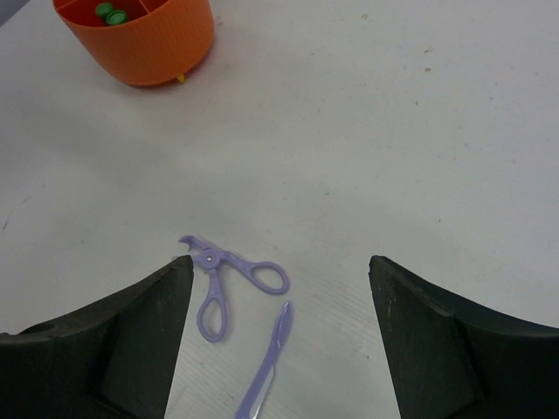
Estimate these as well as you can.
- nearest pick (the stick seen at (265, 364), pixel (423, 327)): pixel (423, 327)
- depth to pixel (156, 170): 360 millimeters
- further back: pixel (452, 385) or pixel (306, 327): pixel (306, 327)
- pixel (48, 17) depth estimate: 489 millimeters
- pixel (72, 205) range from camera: 357 millimeters
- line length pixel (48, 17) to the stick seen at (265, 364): 560 millimeters
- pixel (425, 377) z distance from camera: 91 millimeters
